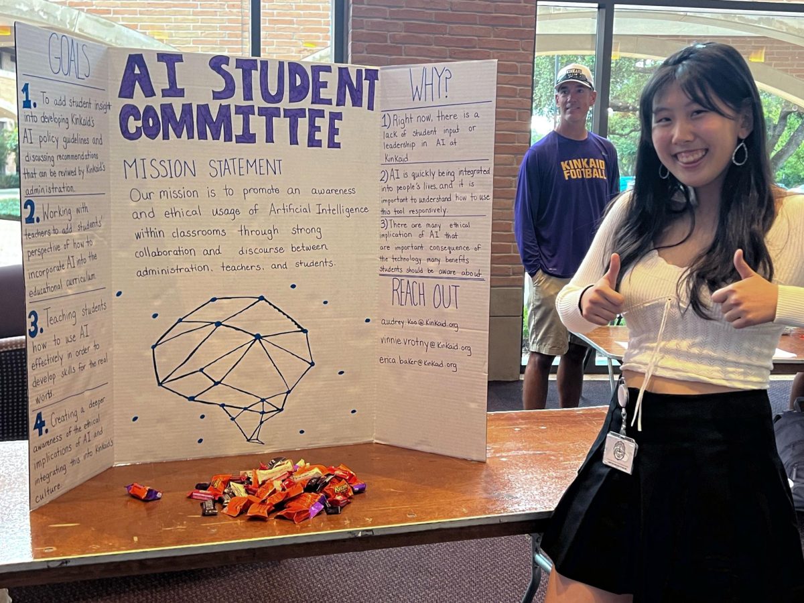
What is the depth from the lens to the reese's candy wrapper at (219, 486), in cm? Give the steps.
Edge pixels: (225, 473), (214, 498)
True span across the view ≈ 5.4 cm
Span in pixels = sqrt((225 - 214)^2 + (498 - 473)^2) = 27 px
Focal length ≈ 750 px
Depth = focal length * true span / span in pixels = 750 * 5.4 / 27 = 150.0 cm
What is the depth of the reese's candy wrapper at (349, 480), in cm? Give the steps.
Edge pixels: (336, 466), (363, 492)
True span across the view ≈ 7.7 cm
Span in pixels = sqrt((363 - 336)^2 + (492 - 466)^2) = 37 px
Depth = focal length * true span / span in pixels = 750 * 7.7 / 37 = 156.1 cm
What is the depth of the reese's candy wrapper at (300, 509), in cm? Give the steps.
Edge pixels: (280, 517), (321, 493)
True span across the view ≈ 8.9 cm
Span in pixels = sqrt((321 - 280)^2 + (517 - 493)^2) = 48 px
Depth = focal length * true span / span in pixels = 750 * 8.9 / 48 = 139.1 cm
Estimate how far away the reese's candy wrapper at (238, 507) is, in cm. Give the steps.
Edge pixels: (246, 495), (230, 516)
True span across the view ≈ 5.0 cm
Span in pixels = sqrt((246 - 230)^2 + (516 - 495)^2) = 26 px
Depth = focal length * true span / span in pixels = 750 * 5.0 / 26 = 144.2 cm
